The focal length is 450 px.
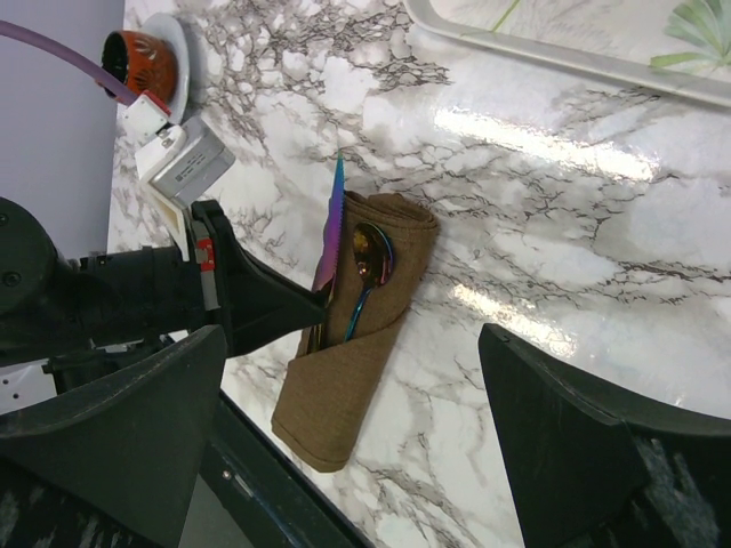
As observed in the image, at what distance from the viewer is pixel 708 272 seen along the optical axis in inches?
8.73

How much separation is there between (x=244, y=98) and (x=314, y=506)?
1.358 ft

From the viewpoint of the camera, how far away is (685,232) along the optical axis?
226 mm

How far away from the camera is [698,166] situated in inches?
8.69

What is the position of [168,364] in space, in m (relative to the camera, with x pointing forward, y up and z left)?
(0.110, -0.022, 0.049)

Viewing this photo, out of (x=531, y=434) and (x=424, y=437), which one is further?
(x=424, y=437)

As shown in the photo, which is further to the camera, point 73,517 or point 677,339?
point 677,339

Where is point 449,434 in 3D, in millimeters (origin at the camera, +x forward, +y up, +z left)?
(330, -117, -60)

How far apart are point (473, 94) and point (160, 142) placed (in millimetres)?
195

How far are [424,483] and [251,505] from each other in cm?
25.7

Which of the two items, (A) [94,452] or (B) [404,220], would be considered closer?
(A) [94,452]

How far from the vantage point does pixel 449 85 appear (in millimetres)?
305

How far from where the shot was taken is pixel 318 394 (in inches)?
14.79

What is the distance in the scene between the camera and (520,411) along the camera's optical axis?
0.368ft

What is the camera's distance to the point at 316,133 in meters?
0.390

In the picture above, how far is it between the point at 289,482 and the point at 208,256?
30.3 centimetres

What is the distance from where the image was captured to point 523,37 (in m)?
0.265
